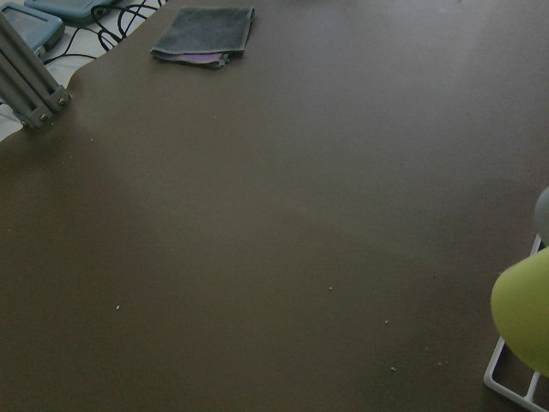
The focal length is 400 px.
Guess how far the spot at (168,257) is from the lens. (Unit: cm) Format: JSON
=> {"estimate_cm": 38.7}
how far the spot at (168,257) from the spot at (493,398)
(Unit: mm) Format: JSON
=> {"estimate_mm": 293}
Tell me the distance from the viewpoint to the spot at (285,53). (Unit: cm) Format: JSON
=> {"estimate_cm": 53.2}
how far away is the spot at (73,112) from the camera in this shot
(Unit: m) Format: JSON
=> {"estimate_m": 0.531}
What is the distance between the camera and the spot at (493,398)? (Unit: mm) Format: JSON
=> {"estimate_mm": 283}
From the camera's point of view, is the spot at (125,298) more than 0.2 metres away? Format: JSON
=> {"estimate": true}
